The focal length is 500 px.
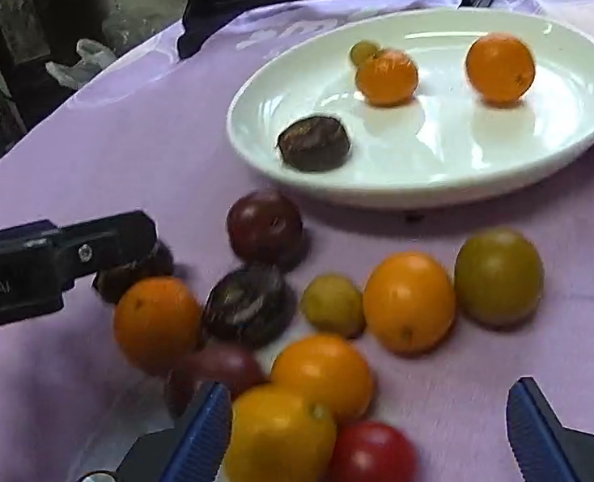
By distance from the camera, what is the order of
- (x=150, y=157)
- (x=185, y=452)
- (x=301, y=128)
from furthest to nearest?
(x=150, y=157), (x=301, y=128), (x=185, y=452)

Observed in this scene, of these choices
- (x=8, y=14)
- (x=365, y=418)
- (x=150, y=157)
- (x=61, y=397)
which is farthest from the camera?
(x=8, y=14)

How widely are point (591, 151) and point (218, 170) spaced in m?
0.24

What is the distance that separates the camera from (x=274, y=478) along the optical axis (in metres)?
0.13

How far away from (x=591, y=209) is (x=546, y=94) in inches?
4.31

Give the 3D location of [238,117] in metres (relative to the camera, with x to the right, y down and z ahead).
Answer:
(-0.040, -0.081, 0.320)

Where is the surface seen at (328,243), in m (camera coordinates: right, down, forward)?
(0.016, 0.001, 0.253)

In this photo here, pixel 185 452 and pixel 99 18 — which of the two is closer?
pixel 185 452

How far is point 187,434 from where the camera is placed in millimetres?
95

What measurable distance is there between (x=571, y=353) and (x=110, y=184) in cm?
34.0

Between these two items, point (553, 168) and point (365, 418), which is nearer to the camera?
point (365, 418)

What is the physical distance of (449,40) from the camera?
0.37 meters

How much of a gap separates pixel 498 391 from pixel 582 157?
0.15 meters

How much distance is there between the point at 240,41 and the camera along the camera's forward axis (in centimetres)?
53.4

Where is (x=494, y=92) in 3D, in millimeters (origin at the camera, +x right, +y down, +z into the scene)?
(120, -93, 282)

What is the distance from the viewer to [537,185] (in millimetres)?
239

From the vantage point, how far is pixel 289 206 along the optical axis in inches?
9.48

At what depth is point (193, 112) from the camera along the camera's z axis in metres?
0.42

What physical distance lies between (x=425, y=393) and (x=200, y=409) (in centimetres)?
10.4

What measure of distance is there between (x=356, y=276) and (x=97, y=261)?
12.0 cm

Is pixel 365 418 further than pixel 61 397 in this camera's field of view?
No

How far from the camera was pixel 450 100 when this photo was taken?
313mm

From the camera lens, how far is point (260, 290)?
0.711ft
